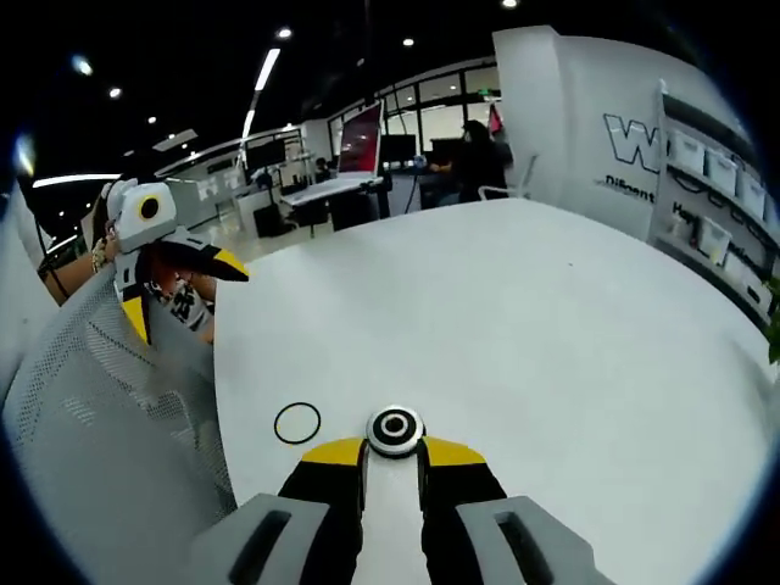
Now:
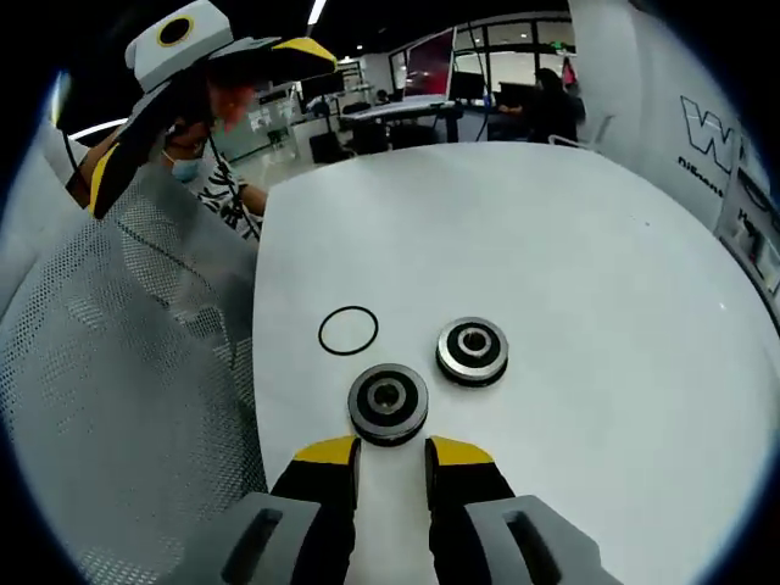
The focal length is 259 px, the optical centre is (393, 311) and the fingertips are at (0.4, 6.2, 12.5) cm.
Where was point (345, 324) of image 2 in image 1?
[294, 418]
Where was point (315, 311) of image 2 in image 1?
[269, 406]
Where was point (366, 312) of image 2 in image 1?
[310, 407]
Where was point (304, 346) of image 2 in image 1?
[263, 438]
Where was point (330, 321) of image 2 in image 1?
[282, 416]
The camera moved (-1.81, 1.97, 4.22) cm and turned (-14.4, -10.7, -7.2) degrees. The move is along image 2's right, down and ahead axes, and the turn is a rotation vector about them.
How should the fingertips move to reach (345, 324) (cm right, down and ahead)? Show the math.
In image 1: (294, 418)
Lens distortion: too large to triangulate
Depth ≈ 18.7 cm
Right of the camera = (x − centre x) × depth ÷ focal length = (345 − 393) × 18.7 ÷ 259 = -3.5 cm
Down from the camera = (y − centre y) × depth ÷ focal length = (324 − 311) × 18.7 ÷ 259 = 0.9 cm
Offset = (right, down, depth) − fingertips = (-3.5, 0.9, 18.7) − (0.4, 6.2, 12.5) = (-3.9, -5.3, 6.2) cm
Between the fingers? no
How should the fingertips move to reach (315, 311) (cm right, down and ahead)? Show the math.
In image 1: (269, 406)
Lens distortion: too large to triangulate
Depth ≈ 19.9 cm
Right of the camera ≈ -6.2 cm
Down from the camera ≈ 0.0 cm
Offset = (right, down, depth) − fingertips = (-6.2, 0.0, 19.9) − (0.4, 6.2, 12.5) = (-6.6, -6.2, 7.4) cm
Between the fingers? no
